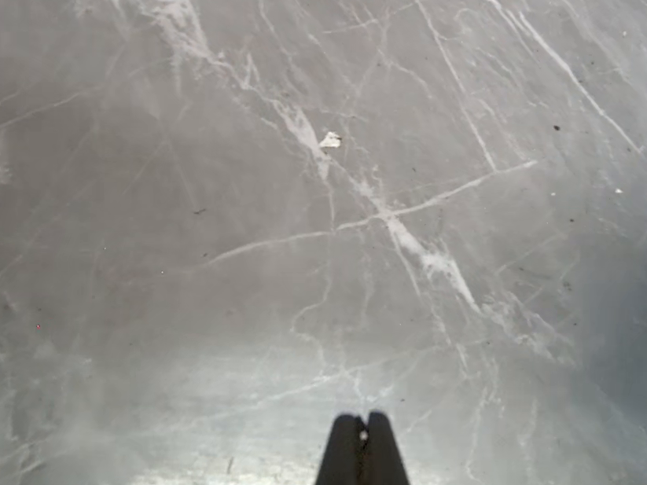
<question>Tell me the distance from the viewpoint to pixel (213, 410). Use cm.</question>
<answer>about 18.8cm</answer>
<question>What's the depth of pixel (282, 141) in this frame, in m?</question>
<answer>about 0.189m</answer>
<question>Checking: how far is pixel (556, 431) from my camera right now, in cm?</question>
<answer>about 22.6cm</answer>
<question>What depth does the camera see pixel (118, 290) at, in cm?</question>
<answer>about 17.8cm</answer>
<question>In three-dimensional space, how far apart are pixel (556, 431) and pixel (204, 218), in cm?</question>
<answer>about 16.2cm</answer>
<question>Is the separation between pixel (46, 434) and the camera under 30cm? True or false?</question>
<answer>true</answer>
